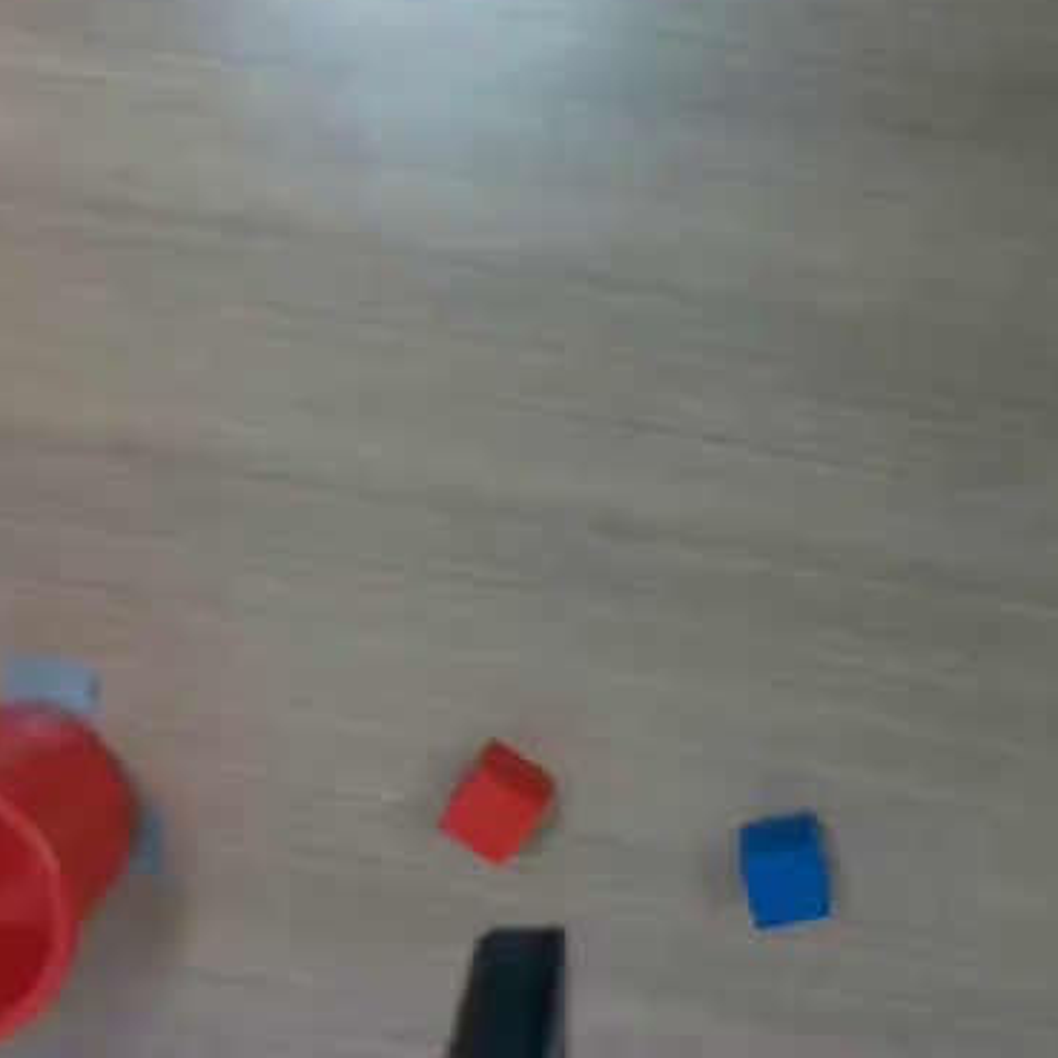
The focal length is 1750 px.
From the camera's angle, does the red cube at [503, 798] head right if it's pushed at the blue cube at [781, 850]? yes
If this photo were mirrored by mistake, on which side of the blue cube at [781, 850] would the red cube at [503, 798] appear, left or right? right
